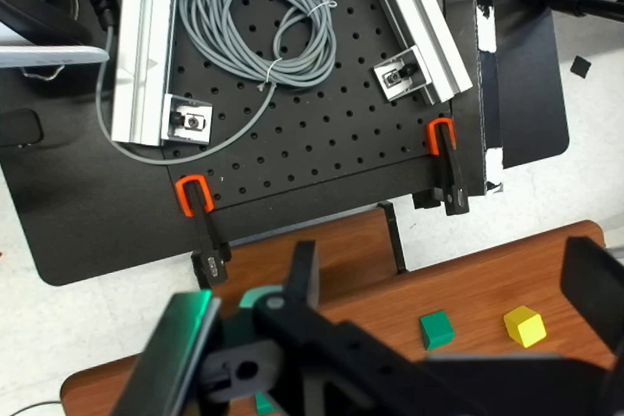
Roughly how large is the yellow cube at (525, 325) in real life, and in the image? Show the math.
Actual size ≈ 4.2 cm
Edges: (509, 335), (541, 316)
Size in pixels = √((541 − 509)² + (335 − 316)²) = 37 px
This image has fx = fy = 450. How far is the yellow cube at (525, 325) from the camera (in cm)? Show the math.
Distance from the camera = focal length × actual size / size in pixels = 450 × 4.2 / 37 = 51.1 cm
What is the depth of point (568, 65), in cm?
135.8
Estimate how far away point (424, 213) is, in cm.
130.1
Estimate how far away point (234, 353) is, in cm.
10.9
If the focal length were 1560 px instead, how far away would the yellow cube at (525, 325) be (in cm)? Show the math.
Distance from the camera = focal length × actual size / size in pixels = 1560 × 4.2 / 37 = 177.1 cm
